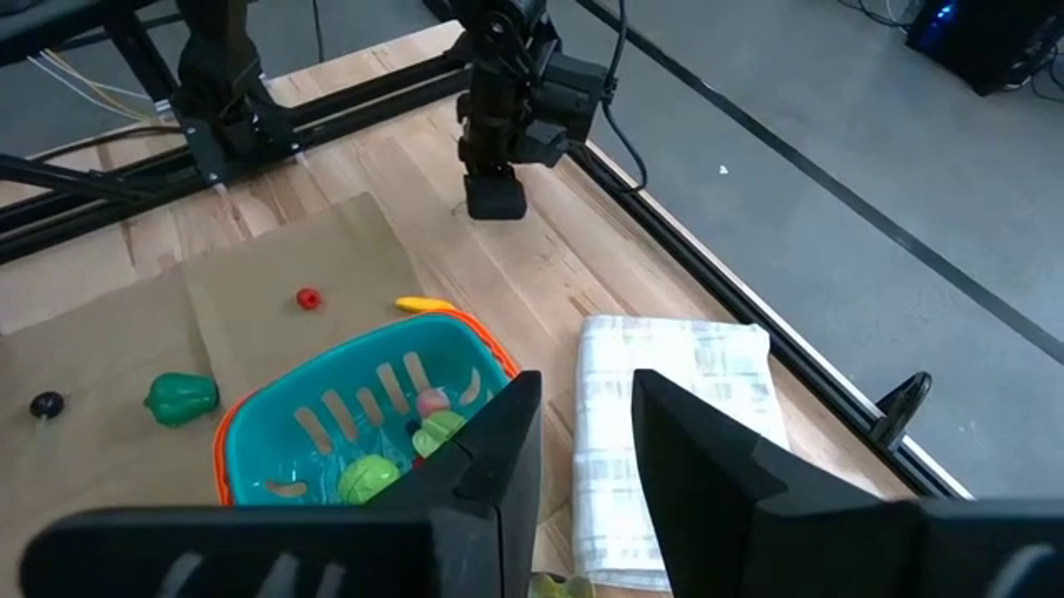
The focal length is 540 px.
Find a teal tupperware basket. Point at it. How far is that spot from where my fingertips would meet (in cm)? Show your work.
Where the fingertips would meet: pixel (595, 391), depth ≈ 10.9 cm
Teal tupperware basket: pixel (326, 417), depth ≈ 50.0 cm
Ahead = object depth − fingertip depth = 50.0 − 10.9 = 39.1 cm
Right of the fingertips ≈ -21.1 cm
Down from the fingertips ≈ 9.1 cm
Distance = √(ahead² + right² + down²) = √(39.1² + (-21.1)² + 9.1²) = 45.4 cm
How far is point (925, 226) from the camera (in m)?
1.973
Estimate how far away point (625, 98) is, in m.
2.380
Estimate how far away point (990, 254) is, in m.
1.900
